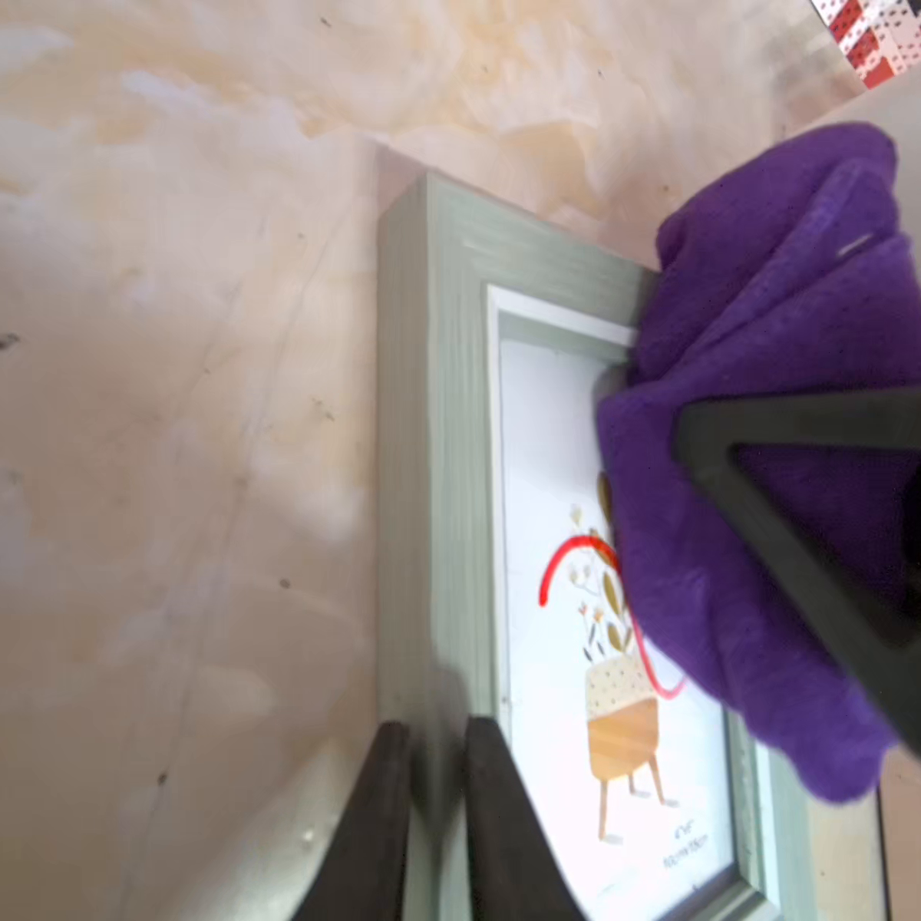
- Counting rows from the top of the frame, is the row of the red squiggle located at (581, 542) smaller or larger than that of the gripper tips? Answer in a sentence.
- The row number is smaller for the red squiggle located at (581, 542).
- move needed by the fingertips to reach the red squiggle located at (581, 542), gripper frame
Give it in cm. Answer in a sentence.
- The displacement from the fingertips to the red squiggle located at (581, 542) in the end-effector frame is 4.1 centimetres right, 0.6 centimetres up and 5.1 centimetres forward.
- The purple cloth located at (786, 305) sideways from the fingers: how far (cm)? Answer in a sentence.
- I need to move sideways to line up with the purple cloth located at (786, 305), and the move is 8.1 centimetres right.
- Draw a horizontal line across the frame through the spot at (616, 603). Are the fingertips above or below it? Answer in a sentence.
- In the frame, the fingertips are below the spot at (616, 603).
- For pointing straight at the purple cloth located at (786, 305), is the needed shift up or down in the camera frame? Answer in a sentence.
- Seen from the hand camera, aiming at the purple cloth located at (786, 305) calls for a shift up.
